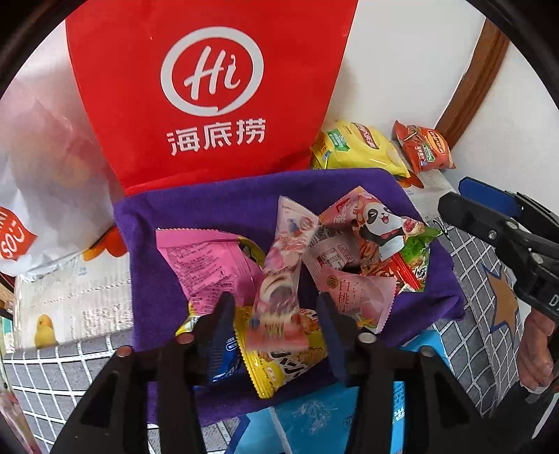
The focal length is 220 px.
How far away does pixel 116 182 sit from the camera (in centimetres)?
20.0

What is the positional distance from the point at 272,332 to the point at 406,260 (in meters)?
0.159

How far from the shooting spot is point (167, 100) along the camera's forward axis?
0.131 metres

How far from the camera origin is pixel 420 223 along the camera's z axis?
0.562ft

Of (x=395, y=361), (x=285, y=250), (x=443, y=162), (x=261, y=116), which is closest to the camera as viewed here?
(x=395, y=361)

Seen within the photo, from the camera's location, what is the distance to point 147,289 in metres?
0.156

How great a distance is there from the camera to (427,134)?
0.358 m

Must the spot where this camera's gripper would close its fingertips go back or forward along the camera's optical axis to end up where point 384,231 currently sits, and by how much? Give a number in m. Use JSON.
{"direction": "forward", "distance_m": 0.034}

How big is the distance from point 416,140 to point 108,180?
1.747 feet

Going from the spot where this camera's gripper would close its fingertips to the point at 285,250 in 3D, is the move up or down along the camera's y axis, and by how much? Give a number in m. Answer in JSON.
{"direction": "up", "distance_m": 0.029}

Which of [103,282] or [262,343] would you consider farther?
[103,282]

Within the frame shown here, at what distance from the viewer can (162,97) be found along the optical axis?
0.419 feet

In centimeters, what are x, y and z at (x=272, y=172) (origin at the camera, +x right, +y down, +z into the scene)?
(-0.3, -8.1, 24.1)

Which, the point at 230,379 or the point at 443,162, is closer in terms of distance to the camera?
the point at 230,379

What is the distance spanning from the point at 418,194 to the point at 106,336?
483 millimetres

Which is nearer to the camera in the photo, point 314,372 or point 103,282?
point 314,372

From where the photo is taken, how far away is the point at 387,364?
2.37 inches

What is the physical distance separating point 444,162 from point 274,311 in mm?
523

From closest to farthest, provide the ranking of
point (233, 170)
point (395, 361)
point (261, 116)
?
point (395, 361) < point (261, 116) < point (233, 170)

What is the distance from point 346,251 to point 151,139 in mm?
215

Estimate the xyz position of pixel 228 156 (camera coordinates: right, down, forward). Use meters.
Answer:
(-0.048, -0.088, 0.206)

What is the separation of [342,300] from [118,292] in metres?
0.223

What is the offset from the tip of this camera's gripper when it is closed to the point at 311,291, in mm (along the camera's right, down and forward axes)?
(33, 10, 61)

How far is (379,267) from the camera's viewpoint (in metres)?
0.182

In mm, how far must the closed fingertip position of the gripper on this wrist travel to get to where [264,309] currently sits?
11

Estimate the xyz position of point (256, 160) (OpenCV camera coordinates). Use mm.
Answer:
(-21, -89, 219)

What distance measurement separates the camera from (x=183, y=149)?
18.1cm
